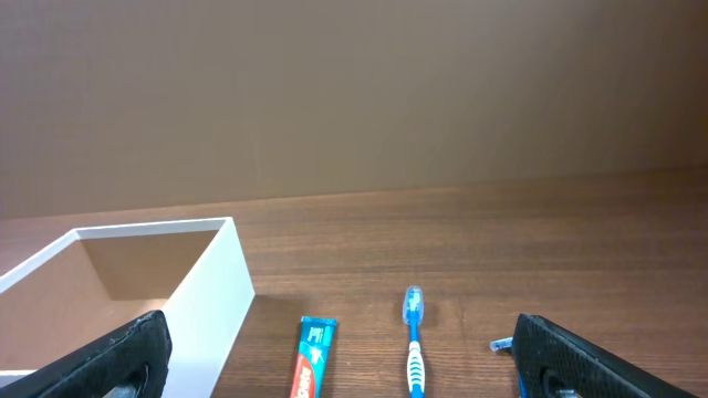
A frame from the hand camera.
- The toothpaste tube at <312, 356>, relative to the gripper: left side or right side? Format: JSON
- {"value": "left"}
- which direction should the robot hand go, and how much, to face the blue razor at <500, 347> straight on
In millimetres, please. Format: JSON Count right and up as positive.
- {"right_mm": 126, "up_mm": -170}
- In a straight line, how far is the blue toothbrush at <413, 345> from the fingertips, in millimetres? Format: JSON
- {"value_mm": 236}
